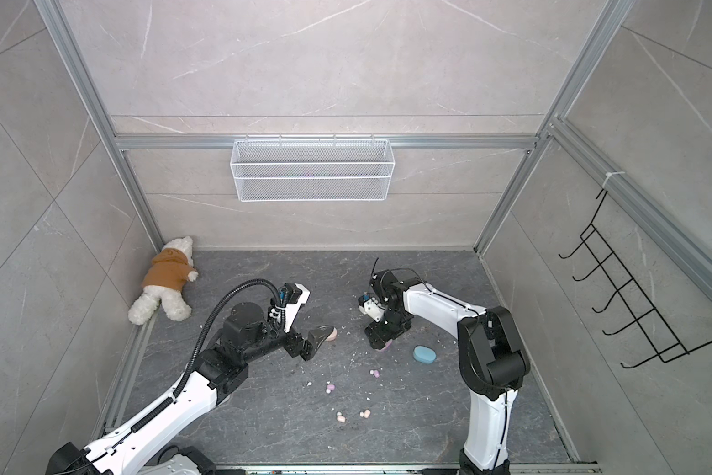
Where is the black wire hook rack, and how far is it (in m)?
(591, 237), 0.785 m
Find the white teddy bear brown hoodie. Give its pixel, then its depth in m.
(169, 271), 1.070 m
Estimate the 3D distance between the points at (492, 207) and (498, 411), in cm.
79.0
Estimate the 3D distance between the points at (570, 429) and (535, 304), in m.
0.340
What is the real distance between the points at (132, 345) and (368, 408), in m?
0.741
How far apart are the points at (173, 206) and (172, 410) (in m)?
0.806
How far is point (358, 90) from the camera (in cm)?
84.3
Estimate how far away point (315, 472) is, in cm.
78.2
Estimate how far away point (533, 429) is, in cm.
83.9
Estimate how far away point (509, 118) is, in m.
0.908
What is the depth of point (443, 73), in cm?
81.7
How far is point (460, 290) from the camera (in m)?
1.124
